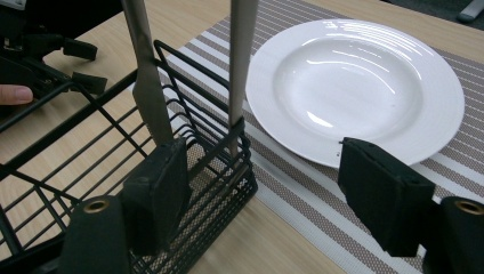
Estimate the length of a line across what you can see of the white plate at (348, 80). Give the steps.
True span ≈ 20.5 cm
Edges: (248, 97), (460, 87)
Span in pixels = √((460 − 248)² + (97 − 87)²) = 212 px
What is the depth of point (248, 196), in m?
0.22
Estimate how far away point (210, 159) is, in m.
0.12
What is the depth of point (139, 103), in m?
0.16
